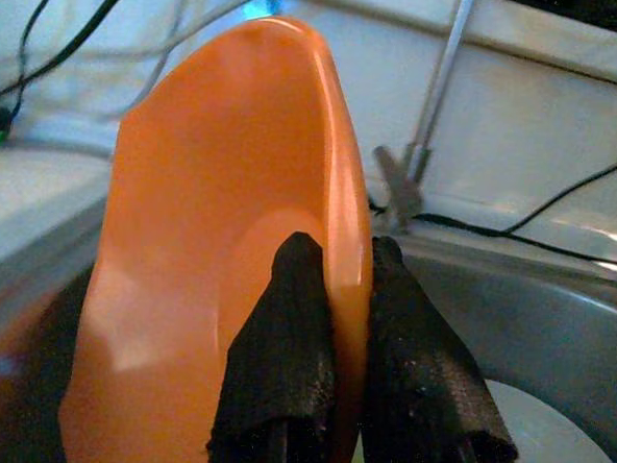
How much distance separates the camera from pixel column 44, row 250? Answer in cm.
Pixel column 44, row 250 sits about 24.0 centimeters away.
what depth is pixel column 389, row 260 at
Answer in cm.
Pixel column 389, row 260 sits about 7.6 centimeters away.
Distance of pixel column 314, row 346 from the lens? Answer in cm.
Its depth is about 6.1 centimeters.
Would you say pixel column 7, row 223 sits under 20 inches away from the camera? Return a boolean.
True
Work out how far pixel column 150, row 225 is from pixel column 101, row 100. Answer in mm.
Close to 285 millimeters.
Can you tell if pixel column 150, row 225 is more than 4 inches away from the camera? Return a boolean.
True
